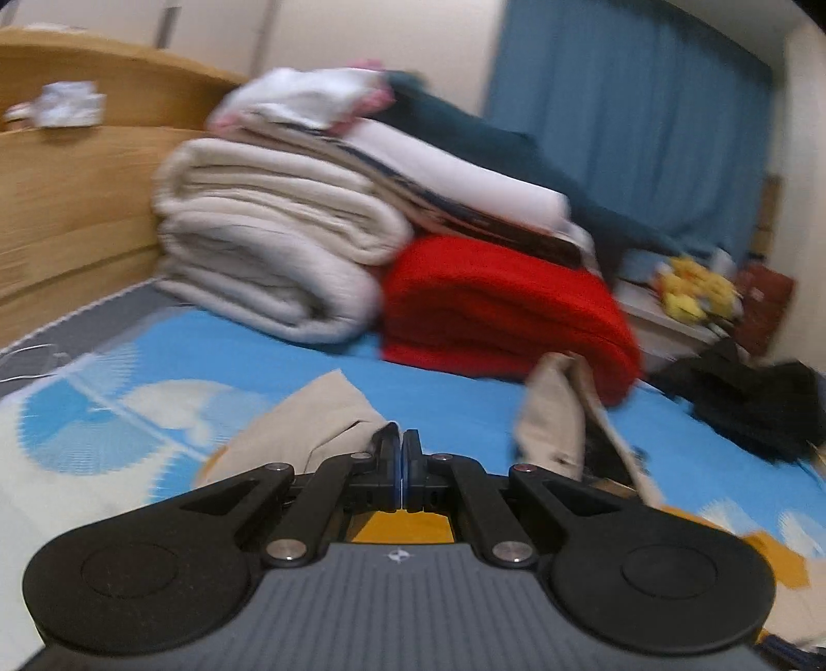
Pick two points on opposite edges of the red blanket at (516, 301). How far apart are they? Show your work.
Real size: about 25.1 cm
Opposite edges: (502, 377), (526, 255)
Apparent size = sqrt((526 - 502)^2 + (377 - 255)^2) = 124 px
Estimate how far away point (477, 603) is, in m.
0.048
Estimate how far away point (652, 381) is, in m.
0.923
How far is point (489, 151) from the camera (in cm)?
79.1
